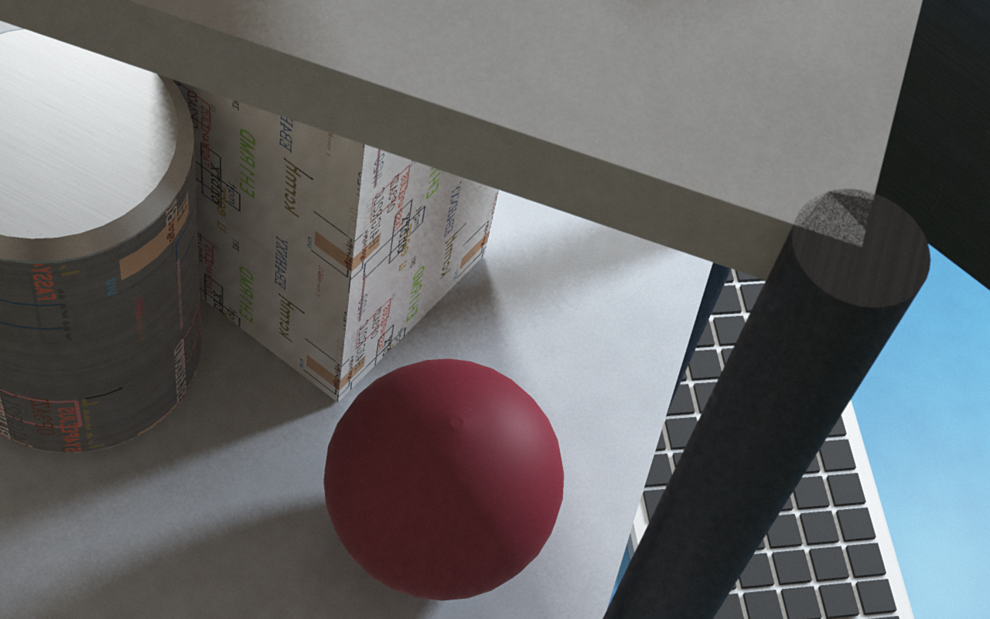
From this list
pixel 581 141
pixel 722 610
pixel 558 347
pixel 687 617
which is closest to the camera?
pixel 581 141

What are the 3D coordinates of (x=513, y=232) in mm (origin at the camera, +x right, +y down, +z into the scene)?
(6, -25, 565)

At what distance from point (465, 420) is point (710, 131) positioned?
228mm

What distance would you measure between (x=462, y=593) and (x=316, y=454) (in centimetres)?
7.5

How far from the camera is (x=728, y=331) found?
0.89 metres

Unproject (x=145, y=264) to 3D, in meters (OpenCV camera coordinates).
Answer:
(-0.089, -0.011, 0.435)

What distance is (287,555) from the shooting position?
495 millimetres

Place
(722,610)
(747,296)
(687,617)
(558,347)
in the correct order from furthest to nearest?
1. (747,296)
2. (722,610)
3. (558,347)
4. (687,617)

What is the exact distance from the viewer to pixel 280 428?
1.694 feet

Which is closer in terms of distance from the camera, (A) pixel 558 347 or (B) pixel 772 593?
(A) pixel 558 347

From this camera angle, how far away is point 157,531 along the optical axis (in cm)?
49.4

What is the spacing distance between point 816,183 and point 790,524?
628 millimetres

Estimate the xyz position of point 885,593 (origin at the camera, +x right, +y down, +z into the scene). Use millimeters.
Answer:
(187, 136, 824)

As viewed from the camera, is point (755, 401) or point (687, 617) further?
point (687, 617)

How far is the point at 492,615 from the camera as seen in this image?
49.3cm

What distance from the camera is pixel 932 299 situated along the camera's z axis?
94.0 cm

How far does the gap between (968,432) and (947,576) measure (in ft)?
0.28

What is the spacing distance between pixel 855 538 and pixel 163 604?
447mm

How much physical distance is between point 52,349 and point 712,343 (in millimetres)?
494

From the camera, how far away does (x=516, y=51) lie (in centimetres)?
23.4

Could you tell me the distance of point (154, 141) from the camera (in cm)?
43.1

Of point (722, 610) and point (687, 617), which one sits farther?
point (722, 610)

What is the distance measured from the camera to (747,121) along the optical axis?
9.18 inches
